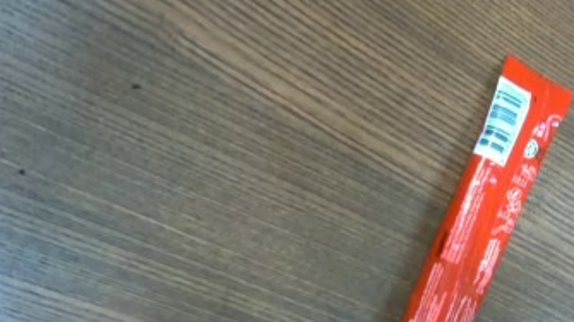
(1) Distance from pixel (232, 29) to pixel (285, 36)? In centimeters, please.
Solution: 1.9 cm
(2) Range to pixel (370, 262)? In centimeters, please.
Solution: 21.8 cm
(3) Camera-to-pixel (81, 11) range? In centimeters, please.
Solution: 19.3 cm
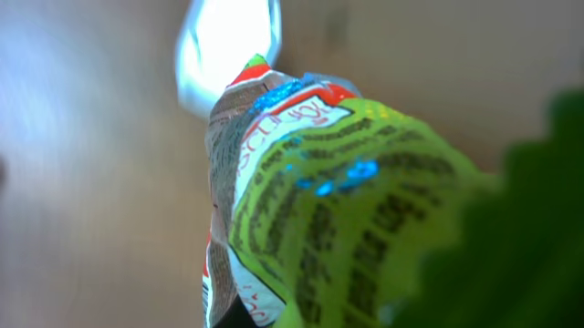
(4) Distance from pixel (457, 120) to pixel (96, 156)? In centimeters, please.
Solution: 53.0 cm
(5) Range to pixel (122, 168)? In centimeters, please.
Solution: 33.2 cm
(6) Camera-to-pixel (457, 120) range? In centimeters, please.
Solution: 49.6 cm
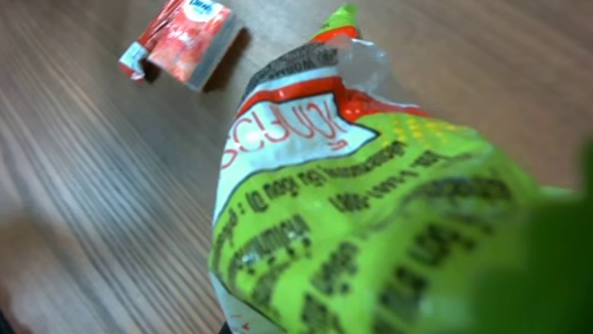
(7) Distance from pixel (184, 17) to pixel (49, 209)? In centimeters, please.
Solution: 23.4 cm
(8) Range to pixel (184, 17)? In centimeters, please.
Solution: 31.4 cm
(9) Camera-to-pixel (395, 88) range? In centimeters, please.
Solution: 28.8 cm
